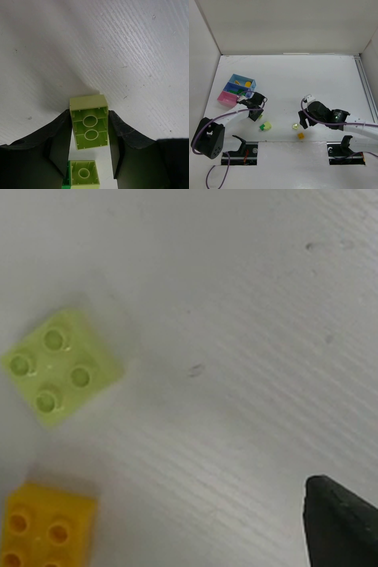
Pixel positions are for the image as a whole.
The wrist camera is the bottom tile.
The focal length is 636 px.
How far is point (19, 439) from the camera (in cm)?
25.3
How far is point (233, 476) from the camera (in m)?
0.24
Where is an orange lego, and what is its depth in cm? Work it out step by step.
Pixel: (48, 534)
Edges: (1, 525), (92, 544)
Apparent size = sqrt((92 - 1)**2 + (544 - 525)**2) = 93 px
Physical size ~ 3.6 cm
Depth = focal length * physical size / apparent size = 636 * 3.6 / 93 = 24.6 cm
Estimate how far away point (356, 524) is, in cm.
11.0
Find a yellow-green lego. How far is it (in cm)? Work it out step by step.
Pixel: (64, 365)
Edges: (34, 328), (88, 400)
Apparent size = sqrt((88 - 34)**2 + (400 - 328)**2) = 90 px
Physical size ~ 3.2 cm
Depth = focal length * physical size / apparent size = 636 * 3.2 / 90 = 22.6 cm
